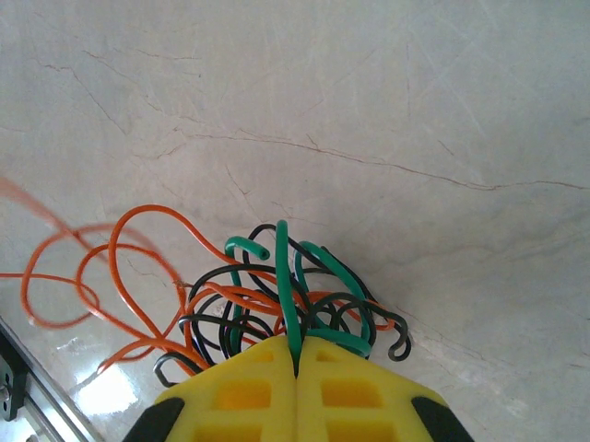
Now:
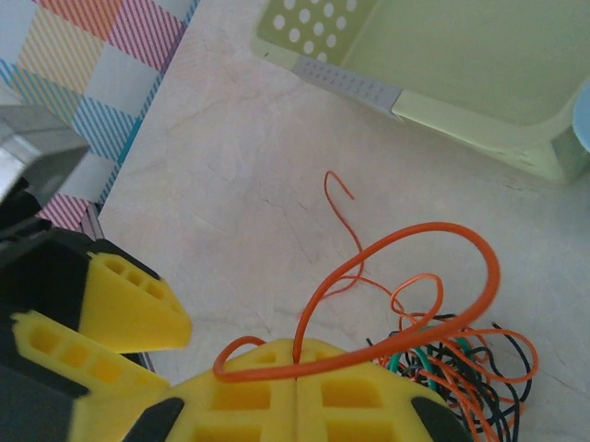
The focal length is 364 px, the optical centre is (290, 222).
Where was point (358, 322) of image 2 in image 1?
[198, 193]
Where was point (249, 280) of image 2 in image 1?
[67, 186]
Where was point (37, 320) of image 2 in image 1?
out of view
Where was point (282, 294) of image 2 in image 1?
[107, 189]
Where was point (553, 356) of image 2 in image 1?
[438, 149]
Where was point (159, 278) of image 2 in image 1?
out of view
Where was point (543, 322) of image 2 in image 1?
[420, 104]
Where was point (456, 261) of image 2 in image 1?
[295, 55]
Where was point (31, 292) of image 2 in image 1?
out of view
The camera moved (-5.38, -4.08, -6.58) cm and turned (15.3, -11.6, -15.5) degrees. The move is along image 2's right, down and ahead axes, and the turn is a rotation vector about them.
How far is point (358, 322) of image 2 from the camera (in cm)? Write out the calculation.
Match in image 1: (198, 193)
Lens distortion: small
Without the rotation = (198, 193) rotated by (-15.3, 11.6, 15.5) degrees = (270, 276)
Shift in x = 270 − 358 = -88 px
Pixels from centre = 270 − 290 = -20 px
Depth = (focal length × move right − pixels from centre × move ahead) / shift = (364 × (-5.38) − (-20) × (-6.58)) / (-88) = (-1958.32 − 131.6) / (-88) = -2089.92 / (-88) = 23.7 cm
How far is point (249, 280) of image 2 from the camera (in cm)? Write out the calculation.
Match in image 1: (67, 186)
Lens distortion: small
Without the rotation = (67, 186) rotated by (-15.3, 11.6, 15.5) degrees = (162, 238)
Shift in x = 162 − 249 = -87 px
Pixels from centre = 162 − 290 = -128 px
Depth = (focal length × move right − pixels from centre × move ahead) / shift = (364 × (-5.38) − (-128) × (-6.58)) / (-87) = (-1958.32 − 842.24) / (-87) = -2800.56 / (-87) = 32.2 cm
